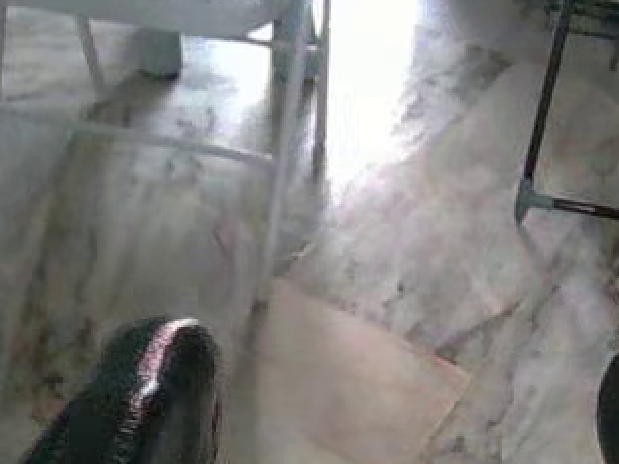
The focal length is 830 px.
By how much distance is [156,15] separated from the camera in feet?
2.929

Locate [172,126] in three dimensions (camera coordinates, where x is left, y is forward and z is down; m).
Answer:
(0.221, 1.375, -0.169)

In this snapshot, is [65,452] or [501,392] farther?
[501,392]

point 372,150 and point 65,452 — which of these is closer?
point 65,452

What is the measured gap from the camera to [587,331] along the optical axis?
107.8cm

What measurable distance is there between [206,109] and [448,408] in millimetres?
701

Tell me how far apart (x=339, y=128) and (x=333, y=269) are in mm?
352

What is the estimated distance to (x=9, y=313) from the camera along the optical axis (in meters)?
1.041

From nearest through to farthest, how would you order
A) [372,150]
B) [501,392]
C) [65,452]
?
[65,452] → [501,392] → [372,150]

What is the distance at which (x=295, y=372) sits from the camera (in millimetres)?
995

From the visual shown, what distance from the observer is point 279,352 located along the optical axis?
1019 mm

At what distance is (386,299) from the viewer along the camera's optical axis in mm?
1100

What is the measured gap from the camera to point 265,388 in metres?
0.973

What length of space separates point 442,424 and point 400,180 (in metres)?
0.477

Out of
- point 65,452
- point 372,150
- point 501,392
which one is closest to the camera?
point 65,452

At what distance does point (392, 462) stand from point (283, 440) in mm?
127

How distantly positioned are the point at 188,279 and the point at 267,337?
0.483ft

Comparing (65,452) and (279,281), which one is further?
(279,281)

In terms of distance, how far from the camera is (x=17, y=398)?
944 millimetres

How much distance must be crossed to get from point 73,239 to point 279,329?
327mm

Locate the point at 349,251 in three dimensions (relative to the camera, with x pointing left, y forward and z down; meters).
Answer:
(-0.058, 1.172, 0.030)

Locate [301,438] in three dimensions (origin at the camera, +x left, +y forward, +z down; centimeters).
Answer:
(0.9, 92.3, 23.8)

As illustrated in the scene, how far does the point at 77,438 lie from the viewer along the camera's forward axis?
2.74 inches
